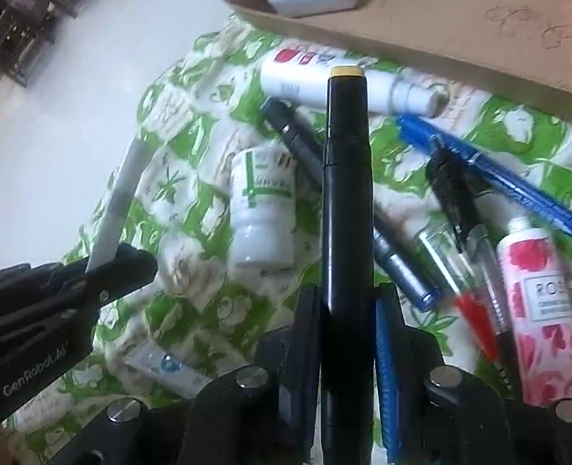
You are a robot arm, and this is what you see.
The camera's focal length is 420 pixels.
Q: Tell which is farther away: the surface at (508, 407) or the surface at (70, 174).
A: surface at (70, 174)
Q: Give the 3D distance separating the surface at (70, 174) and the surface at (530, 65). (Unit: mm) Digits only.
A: 1784
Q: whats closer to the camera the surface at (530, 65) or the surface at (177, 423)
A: surface at (177, 423)
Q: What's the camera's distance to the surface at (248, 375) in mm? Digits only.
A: 82
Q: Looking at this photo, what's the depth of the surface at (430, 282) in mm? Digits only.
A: 167
